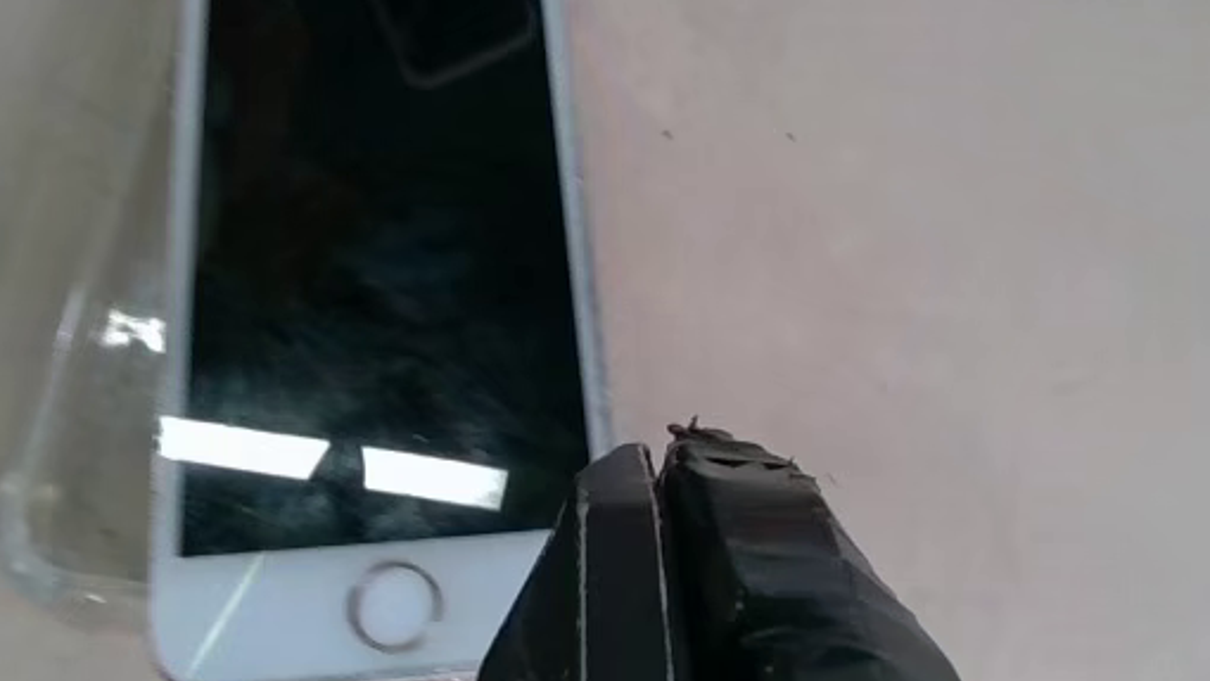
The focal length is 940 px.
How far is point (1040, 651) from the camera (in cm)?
14.7
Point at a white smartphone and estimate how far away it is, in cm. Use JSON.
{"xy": [380, 416], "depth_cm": 12.3}
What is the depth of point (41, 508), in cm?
12.1
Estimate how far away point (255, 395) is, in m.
0.121
